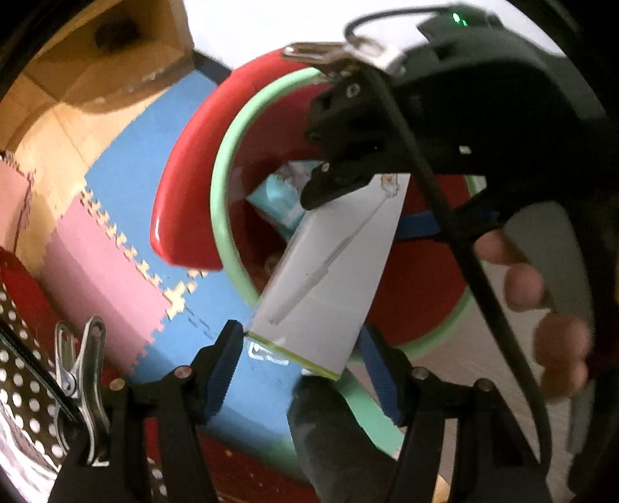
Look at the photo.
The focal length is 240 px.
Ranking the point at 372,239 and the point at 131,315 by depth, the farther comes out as the point at 131,315.
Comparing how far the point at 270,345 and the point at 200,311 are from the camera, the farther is the point at 200,311.
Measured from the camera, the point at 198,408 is 6.4cm away.
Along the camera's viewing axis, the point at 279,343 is 11.9cm out.
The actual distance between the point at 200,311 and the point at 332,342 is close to 56.3cm.
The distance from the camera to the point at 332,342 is 12.3cm.
